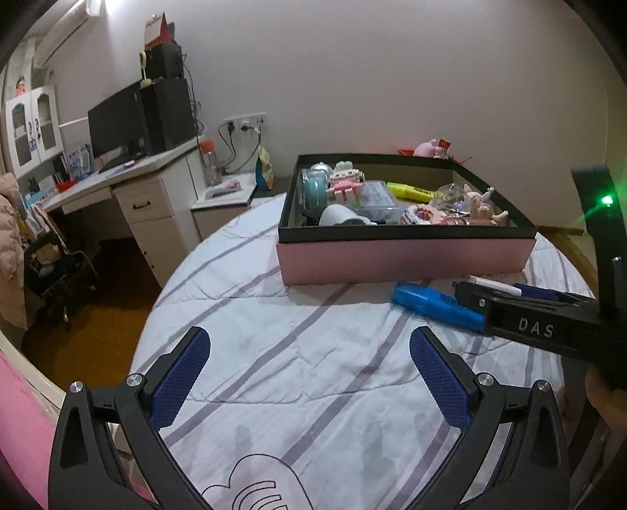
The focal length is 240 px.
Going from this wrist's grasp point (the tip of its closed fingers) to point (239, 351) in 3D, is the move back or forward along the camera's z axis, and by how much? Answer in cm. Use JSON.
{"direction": "forward", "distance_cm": 3.1}

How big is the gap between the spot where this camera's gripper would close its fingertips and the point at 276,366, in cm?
4.9

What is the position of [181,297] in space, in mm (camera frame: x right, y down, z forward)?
(-121, 38, 207)

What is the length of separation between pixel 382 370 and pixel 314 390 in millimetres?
47

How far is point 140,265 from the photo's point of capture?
1.420 metres

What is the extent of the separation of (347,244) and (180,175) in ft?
3.396

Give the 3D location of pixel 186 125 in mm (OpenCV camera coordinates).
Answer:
(-621, -678, 985)

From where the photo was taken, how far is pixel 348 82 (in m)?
0.992

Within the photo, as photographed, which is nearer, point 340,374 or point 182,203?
point 340,374

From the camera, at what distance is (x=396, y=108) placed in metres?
1.063

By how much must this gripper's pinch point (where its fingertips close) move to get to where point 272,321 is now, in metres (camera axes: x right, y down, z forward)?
(-0.028, 0.015, 0.053)

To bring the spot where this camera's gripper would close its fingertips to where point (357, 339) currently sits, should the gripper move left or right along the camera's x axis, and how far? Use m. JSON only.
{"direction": "right", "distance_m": 0.037}

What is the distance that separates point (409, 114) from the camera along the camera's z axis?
1.074 meters

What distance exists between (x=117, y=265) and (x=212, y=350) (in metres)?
1.914

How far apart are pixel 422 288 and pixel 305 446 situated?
5.84 inches

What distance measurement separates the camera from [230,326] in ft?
0.589

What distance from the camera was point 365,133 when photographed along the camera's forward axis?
1.167 metres

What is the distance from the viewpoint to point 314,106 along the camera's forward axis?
108.4cm

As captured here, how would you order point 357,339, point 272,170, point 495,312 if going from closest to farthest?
point 495,312 → point 357,339 → point 272,170

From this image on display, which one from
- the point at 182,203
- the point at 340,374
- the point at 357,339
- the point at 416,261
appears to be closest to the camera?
the point at 340,374

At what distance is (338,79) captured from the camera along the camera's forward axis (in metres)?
0.987

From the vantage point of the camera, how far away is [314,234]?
0.187 meters

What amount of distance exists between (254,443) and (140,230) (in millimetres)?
1141

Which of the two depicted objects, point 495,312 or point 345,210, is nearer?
point 495,312

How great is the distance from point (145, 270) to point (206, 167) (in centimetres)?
83.4

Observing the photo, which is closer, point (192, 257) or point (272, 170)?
point (192, 257)

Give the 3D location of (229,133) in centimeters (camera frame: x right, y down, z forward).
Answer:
(-43.2, -68.6, 115.6)
